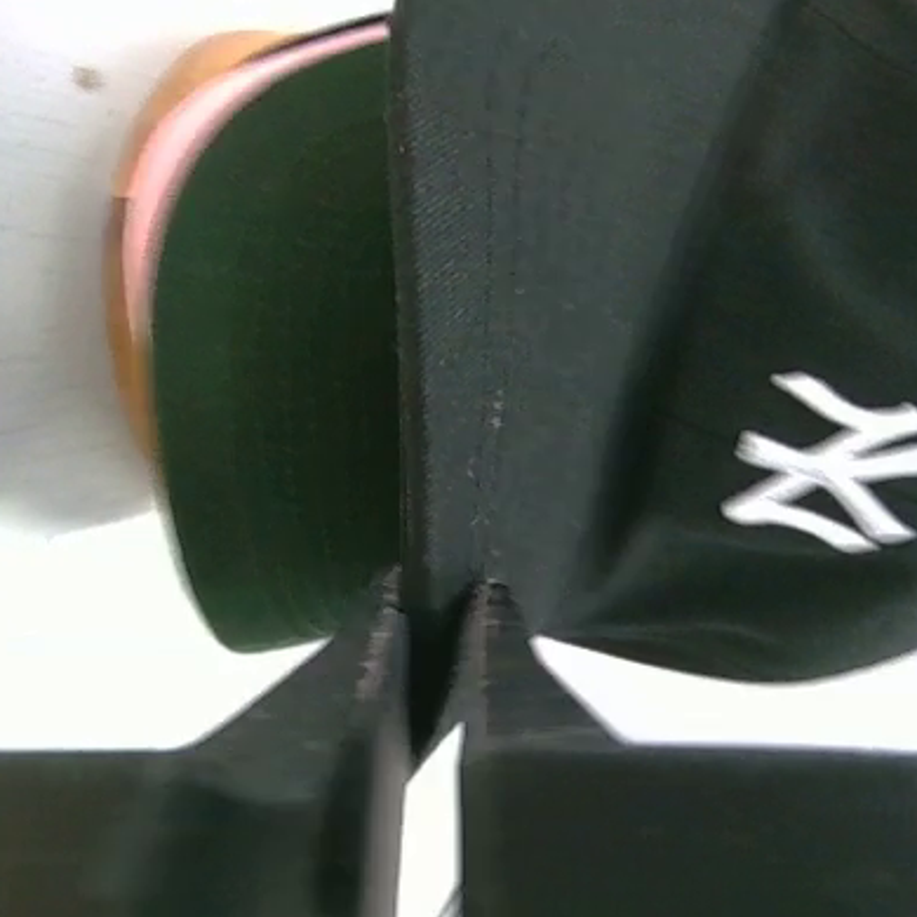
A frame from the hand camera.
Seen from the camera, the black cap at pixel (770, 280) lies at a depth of 6.7 inches.
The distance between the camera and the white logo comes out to 7.1 inches.
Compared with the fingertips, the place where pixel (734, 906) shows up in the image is lower.
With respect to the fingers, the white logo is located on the right.
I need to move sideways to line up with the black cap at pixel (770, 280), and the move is 2.3 inches to the right.
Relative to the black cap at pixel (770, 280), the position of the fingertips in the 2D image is lower.
